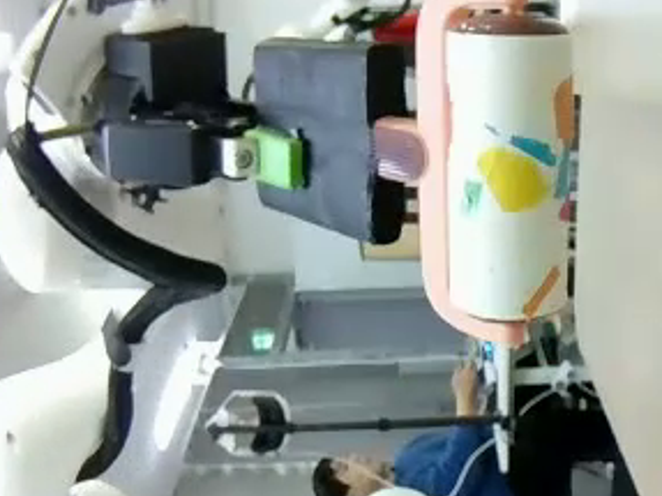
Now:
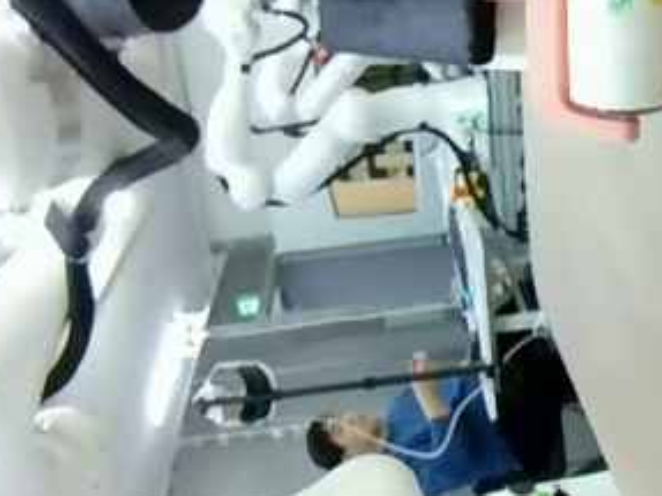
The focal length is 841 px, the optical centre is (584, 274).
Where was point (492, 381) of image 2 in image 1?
[506, 433]
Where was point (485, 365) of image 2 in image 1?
[501, 417]
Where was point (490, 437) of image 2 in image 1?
[498, 489]
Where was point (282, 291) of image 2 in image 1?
[298, 330]
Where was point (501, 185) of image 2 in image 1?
hidden
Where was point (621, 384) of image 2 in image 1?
out of view
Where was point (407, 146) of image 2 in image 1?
hidden
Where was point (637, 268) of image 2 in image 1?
out of view
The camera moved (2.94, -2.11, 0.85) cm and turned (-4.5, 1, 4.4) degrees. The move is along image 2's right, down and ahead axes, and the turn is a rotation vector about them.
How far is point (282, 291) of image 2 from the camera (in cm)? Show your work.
In image 1: (298, 330)
Lens distortion: too large to triangulate
Depth by eye ≈ 568.1 cm
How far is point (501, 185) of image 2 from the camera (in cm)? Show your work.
In image 1: hidden, so can't triangulate
Depth by eye ≈ 214.8 cm
